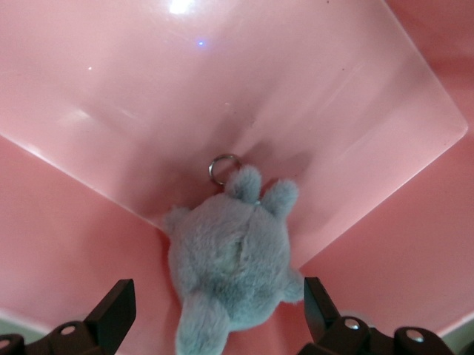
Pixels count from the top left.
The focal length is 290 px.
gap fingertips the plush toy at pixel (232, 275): 0.3 in
